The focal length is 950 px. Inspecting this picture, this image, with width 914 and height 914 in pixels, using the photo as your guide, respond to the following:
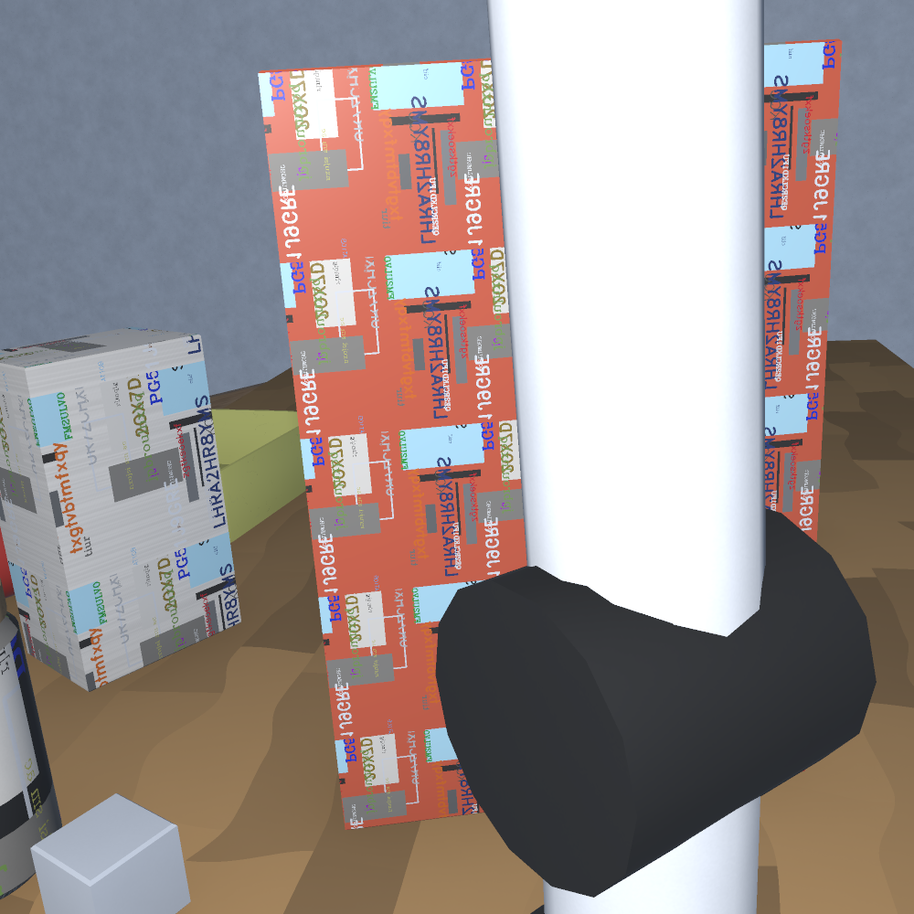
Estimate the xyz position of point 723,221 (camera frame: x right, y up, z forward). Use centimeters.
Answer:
(4.8, 4.3, 17.2)

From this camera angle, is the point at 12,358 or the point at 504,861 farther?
the point at 12,358

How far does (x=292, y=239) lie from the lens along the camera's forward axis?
0.30m

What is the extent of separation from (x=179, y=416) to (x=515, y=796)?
34.5cm

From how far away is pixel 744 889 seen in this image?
0.22 meters

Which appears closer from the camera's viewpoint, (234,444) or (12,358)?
(12,358)

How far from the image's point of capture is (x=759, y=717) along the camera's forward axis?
0.19 meters

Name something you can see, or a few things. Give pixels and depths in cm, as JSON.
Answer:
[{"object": "box", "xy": [112, 501], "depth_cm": 47.9}]

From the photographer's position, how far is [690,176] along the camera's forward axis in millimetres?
169

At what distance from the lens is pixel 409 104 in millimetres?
298

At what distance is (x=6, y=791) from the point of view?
33.6 centimetres

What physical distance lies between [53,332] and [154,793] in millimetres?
3557

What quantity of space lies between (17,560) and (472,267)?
0.33 meters

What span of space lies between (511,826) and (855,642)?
0.285 feet

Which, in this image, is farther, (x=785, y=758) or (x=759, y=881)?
(x=759, y=881)

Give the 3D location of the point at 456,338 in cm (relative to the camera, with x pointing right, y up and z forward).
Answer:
(0.0, 4.0, 32.0)

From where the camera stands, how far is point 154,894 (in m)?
0.32

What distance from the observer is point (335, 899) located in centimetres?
33.6
